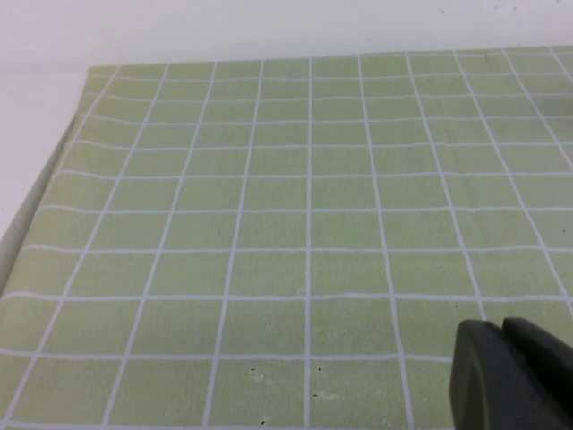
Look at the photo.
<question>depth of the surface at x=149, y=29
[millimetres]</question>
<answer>590 mm</answer>
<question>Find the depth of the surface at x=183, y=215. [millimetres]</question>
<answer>397 mm</answer>
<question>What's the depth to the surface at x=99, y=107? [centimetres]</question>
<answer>52.1 cm</answer>
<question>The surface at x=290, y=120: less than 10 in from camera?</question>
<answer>no</answer>
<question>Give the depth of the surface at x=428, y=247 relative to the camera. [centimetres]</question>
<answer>36.4 cm</answer>
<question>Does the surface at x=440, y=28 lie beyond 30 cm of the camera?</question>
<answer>yes</answer>
